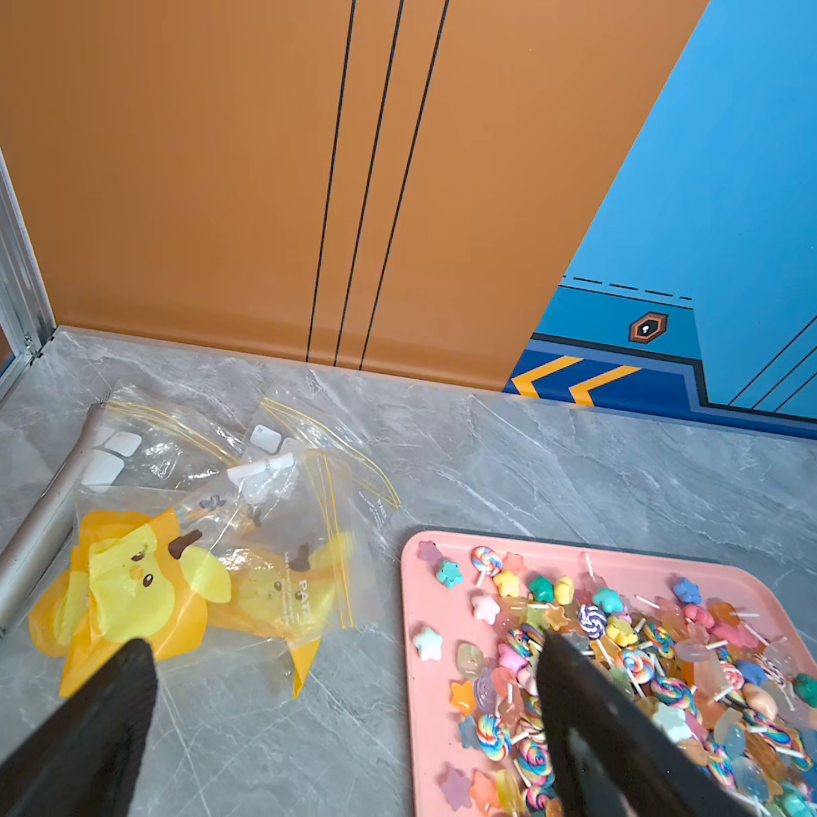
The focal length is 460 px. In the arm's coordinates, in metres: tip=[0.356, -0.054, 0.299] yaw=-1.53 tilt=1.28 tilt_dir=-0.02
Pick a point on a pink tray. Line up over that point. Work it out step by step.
Pink tray: pixel (417, 637)
Where the gripper would land: below the image
Offset right in the image ≈ 0.107 m
Offset up in the image ≈ 0.109 m
Image right, in the arm's axes = (cos(yaw), sin(yaw)) = (cos(-1.53), sin(-1.53)) = (0.041, -0.999)
Image up, in the arm's axes = (-sin(yaw), cos(yaw)) = (0.999, 0.041)
Move = offset right * image right + offset up * image up = 0.107 * (0.041, -0.999) + 0.109 * (0.999, 0.041) = (0.113, -0.102) m
Target = tip + move = (0.356, -0.054) + (0.113, -0.102) = (0.469, -0.156) m
Length of the move = sqrt(0.113^2 + (-0.102)^2) = 0.152 m
Lined up already (within 0.02 m)? 0.152 >= 0.02, so no
